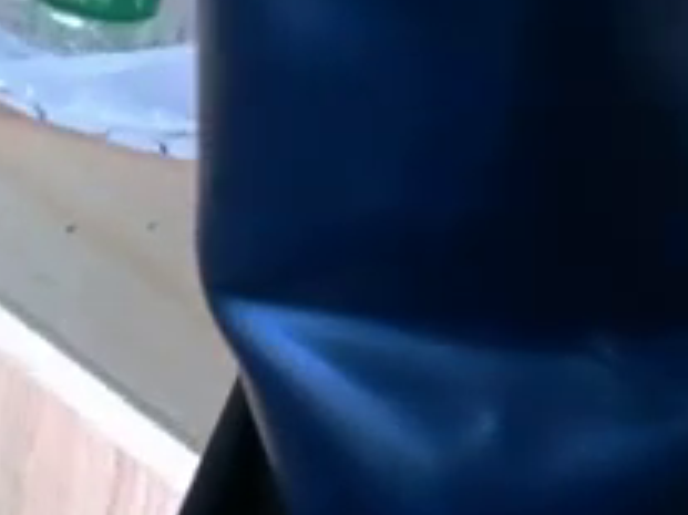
Input: Could you tell me how far apart pixel 400,317 and pixel 523,134 really are? Use cm.
Output: 1.1 cm
Input: Measure how far pixel 543,257 and pixel 576,174 are from each other. Use cm.
Output: 0.4 cm
Input: Could you estimate how far pixel 576,174 is from the camera? Use cm.
Output: 5.3 cm
Input: what depth is pixel 526,124 at
Use cm.
Output: 5.3 cm
Input: the depth at pixel 523,134? Use cm.
Output: 5.3 cm
